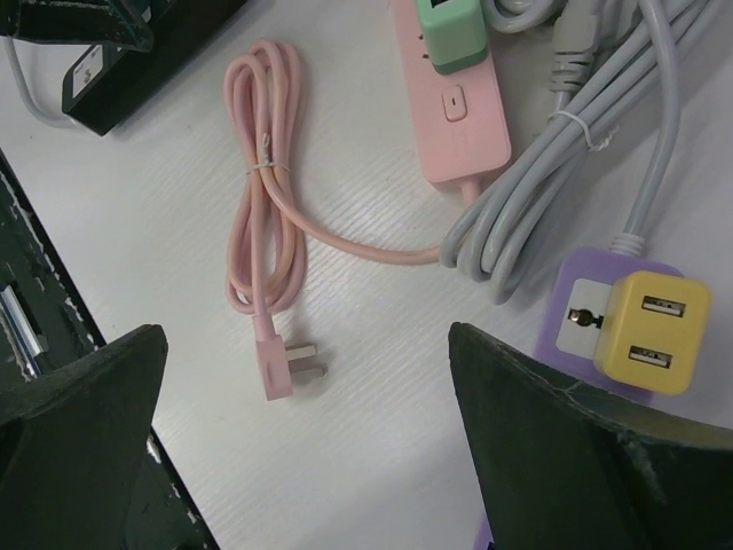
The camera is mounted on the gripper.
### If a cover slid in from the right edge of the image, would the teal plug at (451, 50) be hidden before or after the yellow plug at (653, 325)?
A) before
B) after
B

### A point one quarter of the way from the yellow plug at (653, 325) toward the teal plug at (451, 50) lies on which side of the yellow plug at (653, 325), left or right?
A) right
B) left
B

